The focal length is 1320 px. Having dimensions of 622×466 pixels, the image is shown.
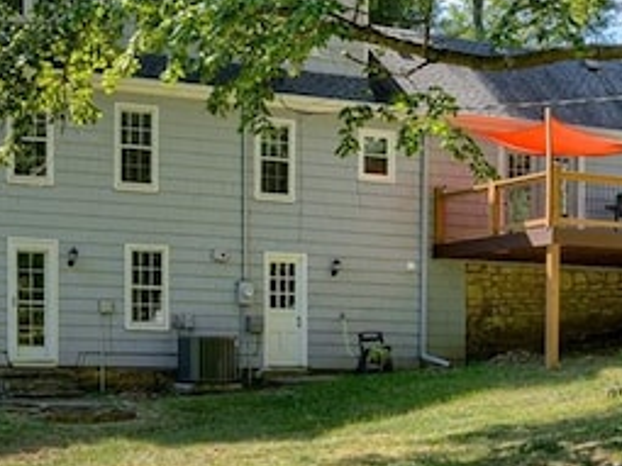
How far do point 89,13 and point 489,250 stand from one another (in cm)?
954

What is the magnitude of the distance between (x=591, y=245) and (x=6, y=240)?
7.73 m

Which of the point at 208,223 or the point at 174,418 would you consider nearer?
the point at 174,418

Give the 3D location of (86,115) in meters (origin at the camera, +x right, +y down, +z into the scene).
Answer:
(-2.27, -1.18, 13.26)

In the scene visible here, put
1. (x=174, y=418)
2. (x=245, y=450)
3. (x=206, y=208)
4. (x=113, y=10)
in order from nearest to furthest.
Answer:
(x=113, y=10), (x=245, y=450), (x=174, y=418), (x=206, y=208)

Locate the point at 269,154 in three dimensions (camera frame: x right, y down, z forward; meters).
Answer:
(-0.60, -1.12, 18.88)

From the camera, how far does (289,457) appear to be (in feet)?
40.0

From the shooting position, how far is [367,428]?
14074mm

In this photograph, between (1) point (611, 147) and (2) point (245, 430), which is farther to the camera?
(1) point (611, 147)

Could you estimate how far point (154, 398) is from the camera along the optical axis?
55.9ft

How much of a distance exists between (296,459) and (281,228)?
285 inches

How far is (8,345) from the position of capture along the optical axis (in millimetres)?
16806

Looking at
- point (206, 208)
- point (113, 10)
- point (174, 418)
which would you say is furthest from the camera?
point (206, 208)

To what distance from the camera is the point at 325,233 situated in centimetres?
1924

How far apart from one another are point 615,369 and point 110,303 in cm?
647

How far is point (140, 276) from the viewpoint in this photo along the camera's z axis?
17844mm

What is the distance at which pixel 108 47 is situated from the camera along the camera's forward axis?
12169mm

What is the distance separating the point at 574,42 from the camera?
10421 millimetres

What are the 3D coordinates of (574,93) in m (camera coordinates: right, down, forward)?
(4.38, -2.32, 22.11)

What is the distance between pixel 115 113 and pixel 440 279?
5740mm

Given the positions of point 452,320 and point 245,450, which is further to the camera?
point 452,320

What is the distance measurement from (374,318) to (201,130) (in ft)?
12.6

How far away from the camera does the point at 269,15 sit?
29.3 feet
